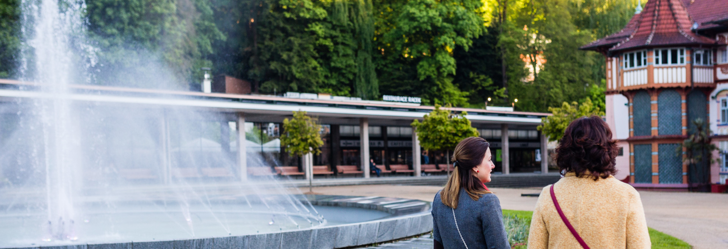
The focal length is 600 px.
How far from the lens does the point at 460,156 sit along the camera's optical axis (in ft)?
11.4

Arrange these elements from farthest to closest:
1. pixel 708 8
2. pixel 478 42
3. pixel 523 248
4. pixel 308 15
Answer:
pixel 478 42, pixel 308 15, pixel 708 8, pixel 523 248

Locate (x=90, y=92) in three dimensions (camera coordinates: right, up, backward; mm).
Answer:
(-12508, 1465, -27469)

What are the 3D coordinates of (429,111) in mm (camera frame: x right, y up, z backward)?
(4438, 883, -40531)

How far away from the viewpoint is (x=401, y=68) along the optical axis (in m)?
51.8

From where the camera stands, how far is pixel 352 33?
4872 cm

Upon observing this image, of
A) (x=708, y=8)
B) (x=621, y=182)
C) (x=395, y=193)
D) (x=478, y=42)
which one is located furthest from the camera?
(x=478, y=42)

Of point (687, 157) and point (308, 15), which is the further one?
point (308, 15)

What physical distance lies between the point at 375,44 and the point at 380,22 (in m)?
2.13

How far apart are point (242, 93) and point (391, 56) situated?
1432 centimetres

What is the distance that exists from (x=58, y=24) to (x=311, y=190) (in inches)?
631

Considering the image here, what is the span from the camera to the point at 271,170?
1560 inches

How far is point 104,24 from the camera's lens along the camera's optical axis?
33.7 meters

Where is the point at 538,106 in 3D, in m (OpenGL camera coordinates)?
(15.48, 1.59, -53.16)

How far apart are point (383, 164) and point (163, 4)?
18839mm

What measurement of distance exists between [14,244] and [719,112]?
93.5 feet

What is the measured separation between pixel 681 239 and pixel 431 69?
37686 mm

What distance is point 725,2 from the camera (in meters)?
28.7

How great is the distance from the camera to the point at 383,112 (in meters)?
38.3

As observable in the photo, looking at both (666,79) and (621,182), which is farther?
(666,79)

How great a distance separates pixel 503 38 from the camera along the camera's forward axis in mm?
52062

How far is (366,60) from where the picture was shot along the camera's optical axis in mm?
48125

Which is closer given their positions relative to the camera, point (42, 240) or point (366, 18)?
point (42, 240)
